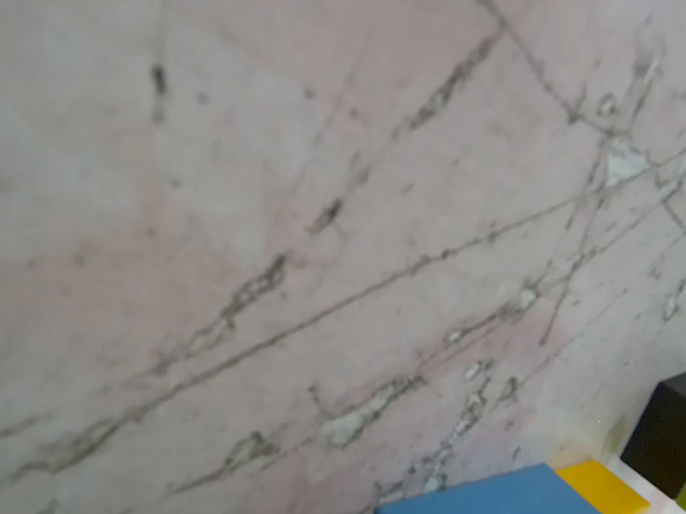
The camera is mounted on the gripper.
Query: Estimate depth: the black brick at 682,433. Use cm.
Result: 15.0cm or so.
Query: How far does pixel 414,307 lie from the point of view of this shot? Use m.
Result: About 0.078m from the camera.
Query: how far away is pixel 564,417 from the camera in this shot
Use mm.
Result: It's about 126mm away.
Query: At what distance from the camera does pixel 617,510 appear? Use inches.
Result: Its depth is about 5.1in.
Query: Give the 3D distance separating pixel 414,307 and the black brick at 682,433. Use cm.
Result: That's roughly 12.9cm.
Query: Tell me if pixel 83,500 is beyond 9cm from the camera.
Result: no
